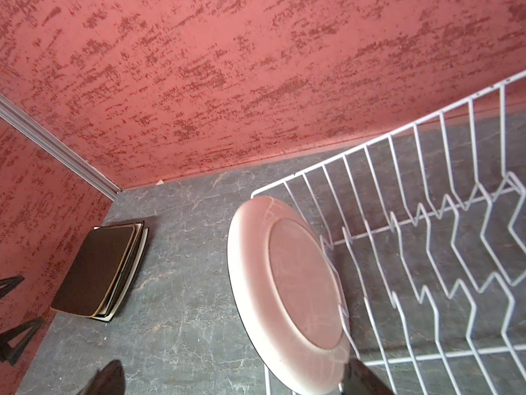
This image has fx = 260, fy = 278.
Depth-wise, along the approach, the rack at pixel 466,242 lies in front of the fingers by 8 inches.
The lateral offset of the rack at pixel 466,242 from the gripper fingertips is 11 inches right.
